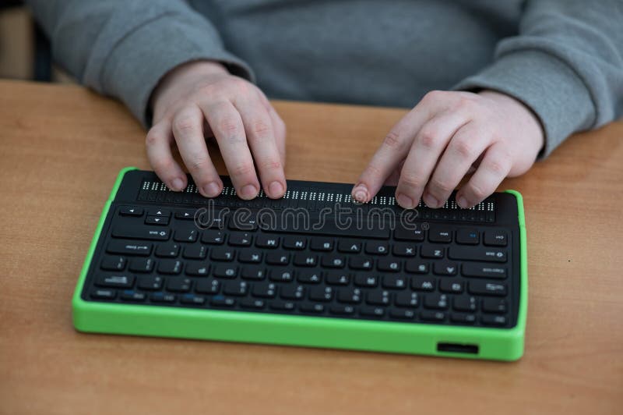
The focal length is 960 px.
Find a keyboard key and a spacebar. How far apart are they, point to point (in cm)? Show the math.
Keyboard key: at (142, 232), depth ~ 68.3 cm
Spacebar: at (333, 231), depth ~ 68.3 cm
Difference in the image plane ~ 13.6 cm
Depth difference = 68.3 - 68.3 = 0.0 cm
Total distance = sqrt(difference in the image plane**2 + depth difference**2) = sqrt(13.6**2 + 0.0**2) = 13.6 cm
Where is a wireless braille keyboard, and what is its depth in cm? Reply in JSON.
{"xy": [307, 271], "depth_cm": 65.8}
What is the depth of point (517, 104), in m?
0.768
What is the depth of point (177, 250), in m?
0.672
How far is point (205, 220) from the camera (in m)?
0.693
